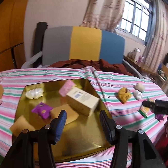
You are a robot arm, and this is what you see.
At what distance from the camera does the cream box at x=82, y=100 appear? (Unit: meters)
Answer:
0.24 m.
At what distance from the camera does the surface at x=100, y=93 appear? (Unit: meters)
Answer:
0.37 m.
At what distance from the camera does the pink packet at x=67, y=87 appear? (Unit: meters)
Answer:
0.29 m.
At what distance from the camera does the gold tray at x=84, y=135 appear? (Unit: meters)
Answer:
0.20 m.
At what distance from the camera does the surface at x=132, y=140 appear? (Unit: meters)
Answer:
0.06 m.
